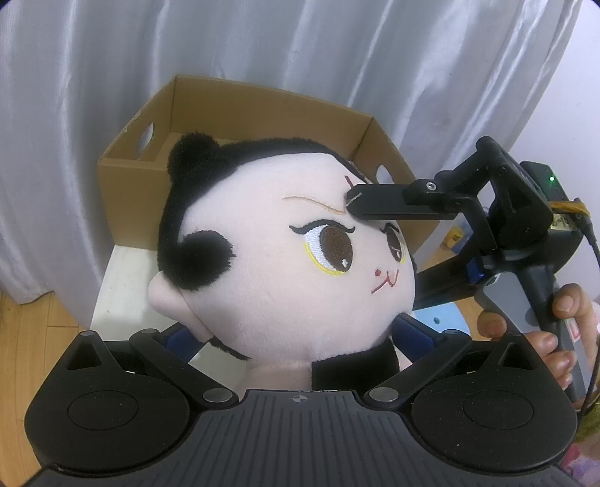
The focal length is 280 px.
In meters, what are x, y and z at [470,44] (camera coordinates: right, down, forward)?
(0.391, -0.485, 0.441)

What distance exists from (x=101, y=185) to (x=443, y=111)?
731 mm

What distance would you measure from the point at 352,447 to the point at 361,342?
0.073 metres

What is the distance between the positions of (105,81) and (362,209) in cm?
50.9

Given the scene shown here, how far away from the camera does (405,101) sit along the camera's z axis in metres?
0.520

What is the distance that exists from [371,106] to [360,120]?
4.12 inches

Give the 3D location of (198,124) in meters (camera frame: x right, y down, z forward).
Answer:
(-0.185, -0.215, 0.428)

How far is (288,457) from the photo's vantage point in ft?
0.138

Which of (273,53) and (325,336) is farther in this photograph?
(273,53)

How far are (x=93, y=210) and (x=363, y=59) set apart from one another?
604 millimetres

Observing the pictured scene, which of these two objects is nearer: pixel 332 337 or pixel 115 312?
pixel 332 337

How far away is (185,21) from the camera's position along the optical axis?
0.326 m

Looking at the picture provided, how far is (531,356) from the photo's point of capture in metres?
0.063

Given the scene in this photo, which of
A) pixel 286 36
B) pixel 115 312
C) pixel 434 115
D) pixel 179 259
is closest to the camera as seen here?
pixel 179 259

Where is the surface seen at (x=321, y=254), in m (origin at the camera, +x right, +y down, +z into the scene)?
(0.006, 0.002, 0.113)

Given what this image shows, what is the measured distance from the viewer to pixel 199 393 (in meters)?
0.061

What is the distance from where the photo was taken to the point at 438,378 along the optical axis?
0.069 metres

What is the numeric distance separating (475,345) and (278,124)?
473 mm

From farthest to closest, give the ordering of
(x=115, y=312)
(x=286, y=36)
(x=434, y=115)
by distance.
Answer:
(x=434, y=115), (x=286, y=36), (x=115, y=312)

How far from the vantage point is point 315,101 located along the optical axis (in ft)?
1.459

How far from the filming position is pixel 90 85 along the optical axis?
308mm

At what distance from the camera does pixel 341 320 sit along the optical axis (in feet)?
0.362

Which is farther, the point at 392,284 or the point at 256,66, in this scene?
the point at 256,66
